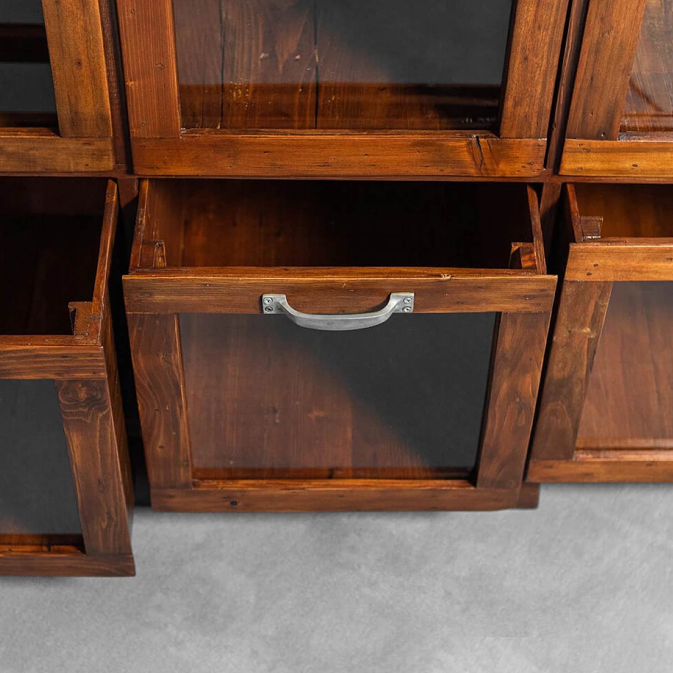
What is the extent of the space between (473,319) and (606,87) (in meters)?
0.24

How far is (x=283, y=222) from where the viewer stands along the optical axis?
116cm

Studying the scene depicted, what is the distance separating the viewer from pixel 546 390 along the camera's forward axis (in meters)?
1.05

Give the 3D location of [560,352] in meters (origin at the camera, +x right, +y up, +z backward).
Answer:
(0.22, -0.02, -1.01)

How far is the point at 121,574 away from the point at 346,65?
22.8 inches

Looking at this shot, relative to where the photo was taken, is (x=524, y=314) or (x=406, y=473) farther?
(x=406, y=473)

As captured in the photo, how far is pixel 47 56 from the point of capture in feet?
2.90

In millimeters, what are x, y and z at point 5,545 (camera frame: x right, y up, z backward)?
(-342, -216, -1056)

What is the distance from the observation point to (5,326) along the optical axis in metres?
1.12

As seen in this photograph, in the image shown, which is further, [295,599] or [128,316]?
[295,599]

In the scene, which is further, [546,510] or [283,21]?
[546,510]

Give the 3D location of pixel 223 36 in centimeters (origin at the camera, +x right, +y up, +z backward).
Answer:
(-11, 28, -97)

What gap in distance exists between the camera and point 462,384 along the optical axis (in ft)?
3.48

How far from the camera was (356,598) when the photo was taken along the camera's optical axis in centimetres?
113

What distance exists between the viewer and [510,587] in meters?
1.14

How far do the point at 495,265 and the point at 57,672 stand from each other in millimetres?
622

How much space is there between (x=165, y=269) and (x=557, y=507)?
58 centimetres

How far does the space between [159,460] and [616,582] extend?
1.73ft

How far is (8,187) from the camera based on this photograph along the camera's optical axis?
114cm

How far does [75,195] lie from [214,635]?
51 centimetres

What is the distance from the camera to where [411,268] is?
92cm
